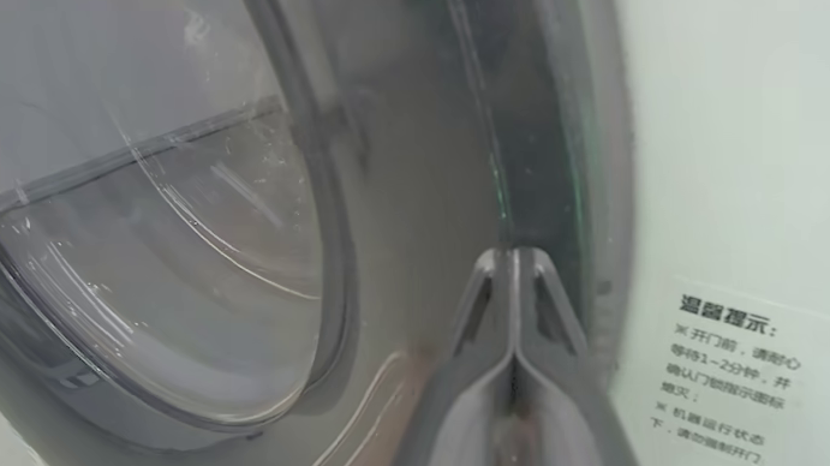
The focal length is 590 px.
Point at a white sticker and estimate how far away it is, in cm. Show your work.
Location: (734, 358)
Edges: (646, 355), (806, 398)
Span in the image = sqrt((806 - 646)^2 + (398 - 355)^2) = 166 px
Actual span: about 4.0 cm
Distance = focal length * actual span / span in the image = 590 * 4.0 / 166 = 14.2 cm
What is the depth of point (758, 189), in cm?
12.6
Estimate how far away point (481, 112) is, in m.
0.11
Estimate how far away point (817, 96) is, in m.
0.12
